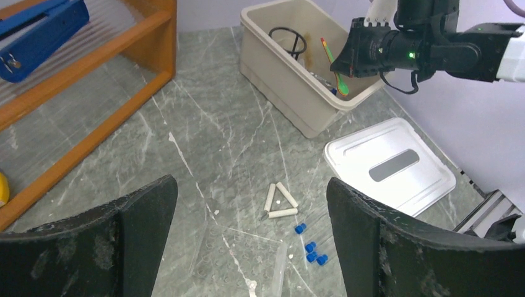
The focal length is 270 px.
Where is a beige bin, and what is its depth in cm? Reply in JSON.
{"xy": [299, 96], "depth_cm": 51.2}
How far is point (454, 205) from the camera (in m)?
0.598
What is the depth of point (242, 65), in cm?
60.6
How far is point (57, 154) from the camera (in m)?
0.420
